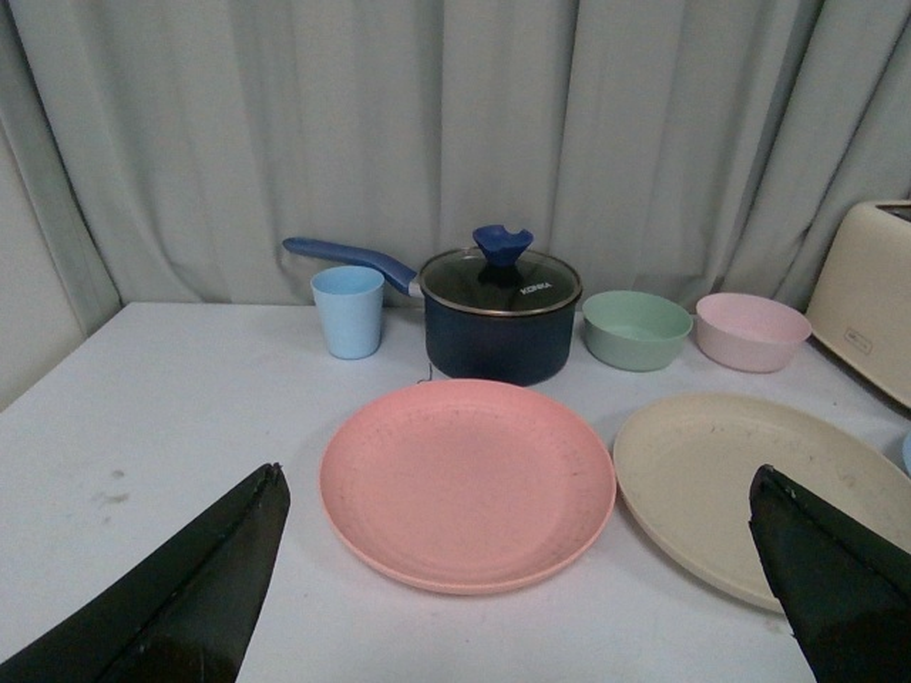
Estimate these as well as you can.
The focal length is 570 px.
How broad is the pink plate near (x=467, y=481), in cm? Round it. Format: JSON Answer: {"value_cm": 22}
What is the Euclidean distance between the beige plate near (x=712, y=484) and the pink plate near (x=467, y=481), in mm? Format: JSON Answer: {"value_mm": 197}
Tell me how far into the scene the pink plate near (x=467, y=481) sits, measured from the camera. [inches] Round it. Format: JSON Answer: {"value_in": 18}
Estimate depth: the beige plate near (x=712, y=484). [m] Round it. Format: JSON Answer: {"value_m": 0.46}
